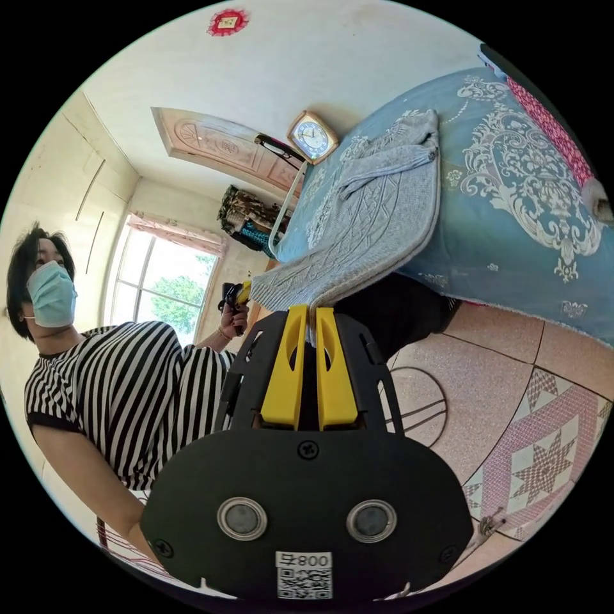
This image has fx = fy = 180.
> What's the range from the camera to the surface at (216, 206)? Use a full sentence.
The distance between the camera and the surface at (216, 206) comes out to 2.5 metres.
> Please report the distance between the lens and the surface at (197, 316). Use a full sentence.
In camera coordinates, the surface at (197, 316) has a depth of 3.1 metres.
> How far is the surface at (299, 220) from where the picture was taken? Use a full sentence.
The depth of the surface at (299, 220) is 1.0 metres.
> So how far away from us is the surface at (425, 387) in this picture? Use a full sentence.
From the viewpoint of this photo, the surface at (425, 387) is 0.6 metres away.
> depth of the surface at (249, 260)
Use a full sentence.
From where the picture was taken, the surface at (249, 260) is about 3.0 metres away.
